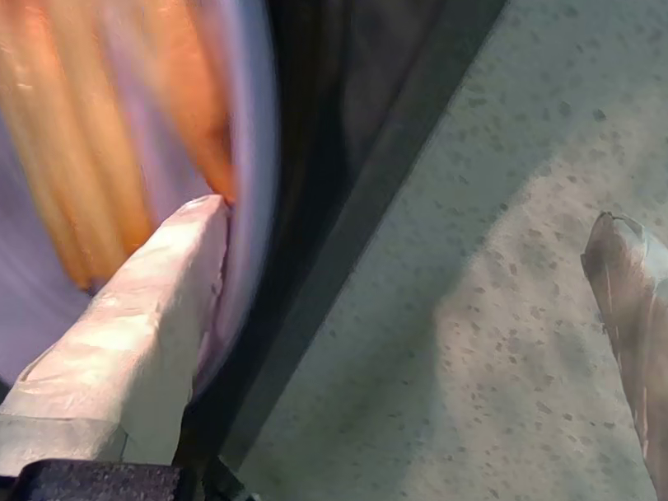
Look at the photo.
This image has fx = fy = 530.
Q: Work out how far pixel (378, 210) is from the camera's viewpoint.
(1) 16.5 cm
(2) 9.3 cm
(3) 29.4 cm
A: 1
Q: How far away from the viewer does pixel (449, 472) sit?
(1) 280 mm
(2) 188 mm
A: 2
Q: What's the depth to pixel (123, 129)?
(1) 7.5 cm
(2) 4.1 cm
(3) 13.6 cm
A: 3
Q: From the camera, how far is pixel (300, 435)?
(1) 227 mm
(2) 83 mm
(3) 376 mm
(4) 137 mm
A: 1
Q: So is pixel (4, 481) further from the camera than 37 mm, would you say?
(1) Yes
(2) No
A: 1
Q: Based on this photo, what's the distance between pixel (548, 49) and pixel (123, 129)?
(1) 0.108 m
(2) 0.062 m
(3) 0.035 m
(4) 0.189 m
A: 1
